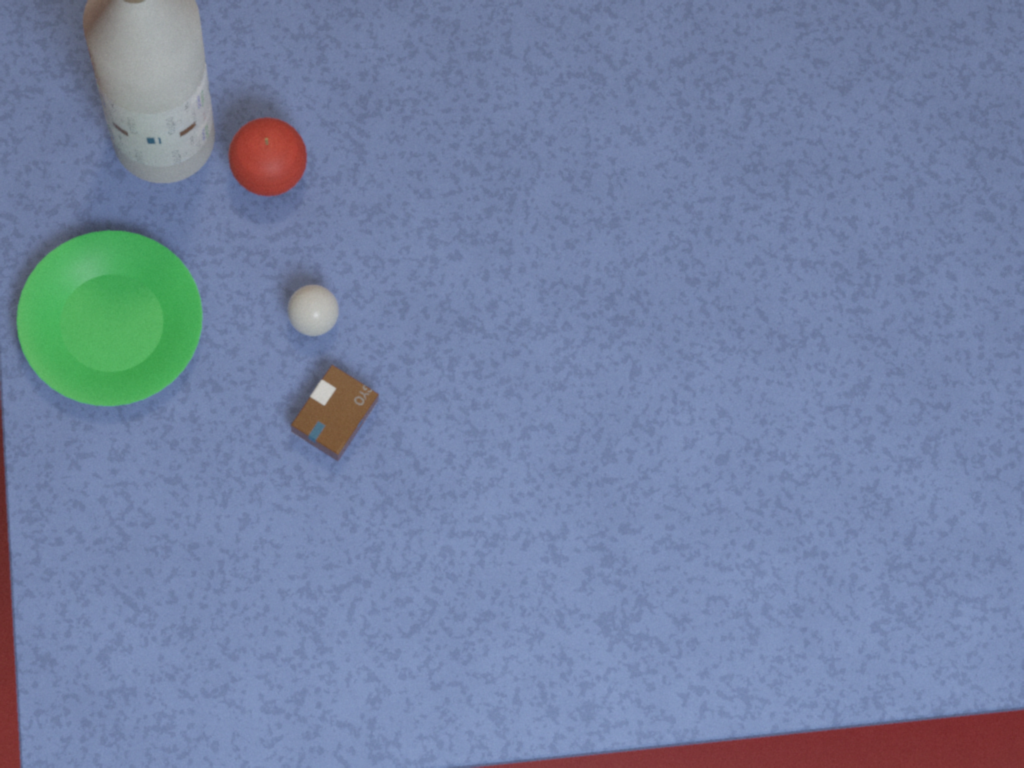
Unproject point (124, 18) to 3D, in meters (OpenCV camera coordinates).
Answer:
(-0.286, -0.269, 1.605)

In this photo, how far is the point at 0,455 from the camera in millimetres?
2658

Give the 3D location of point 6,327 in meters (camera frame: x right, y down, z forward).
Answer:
(-0.423, -0.047, 1.821)

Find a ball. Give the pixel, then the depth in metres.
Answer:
(313, 310), 1.803 metres

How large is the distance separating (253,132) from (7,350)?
0.274 meters

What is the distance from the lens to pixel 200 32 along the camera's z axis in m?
1.668

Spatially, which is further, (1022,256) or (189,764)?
(1022,256)

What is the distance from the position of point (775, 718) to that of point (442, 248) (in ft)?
1.594

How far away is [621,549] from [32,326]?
20.60 inches

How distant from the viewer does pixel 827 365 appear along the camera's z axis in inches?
73.69

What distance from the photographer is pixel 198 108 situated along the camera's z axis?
1760 millimetres

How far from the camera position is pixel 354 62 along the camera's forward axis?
191.0 centimetres

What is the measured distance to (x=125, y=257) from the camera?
1834mm

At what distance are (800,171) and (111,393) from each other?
62.8 centimetres

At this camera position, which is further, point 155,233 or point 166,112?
point 155,233

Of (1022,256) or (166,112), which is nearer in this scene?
(166,112)

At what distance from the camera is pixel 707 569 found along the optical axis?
71.49 inches

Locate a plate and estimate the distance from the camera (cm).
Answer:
[109, 318], 182.6 cm

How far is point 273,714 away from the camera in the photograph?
1755mm
